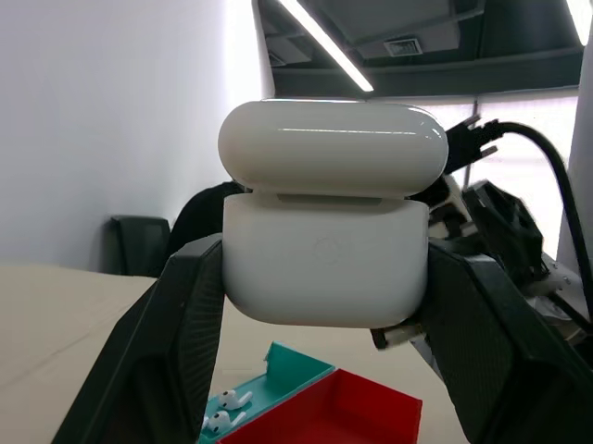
Operator: need width of the case
Answer in centimeters. Just the number.
Robot: 5.0
